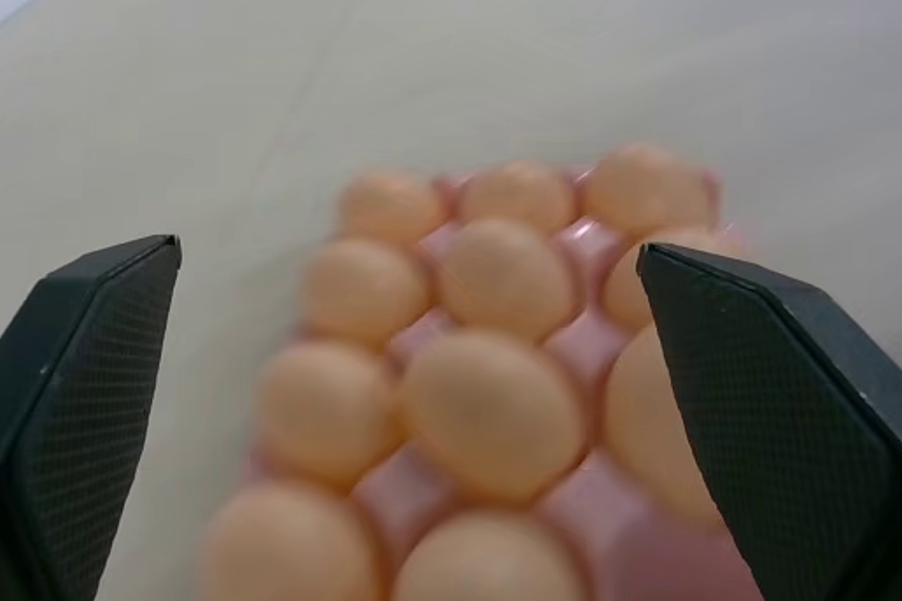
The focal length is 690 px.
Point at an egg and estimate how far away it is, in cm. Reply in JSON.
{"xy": [528, 575], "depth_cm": 14.2}
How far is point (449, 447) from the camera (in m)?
0.175
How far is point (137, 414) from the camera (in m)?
0.083
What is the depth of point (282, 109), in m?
0.435
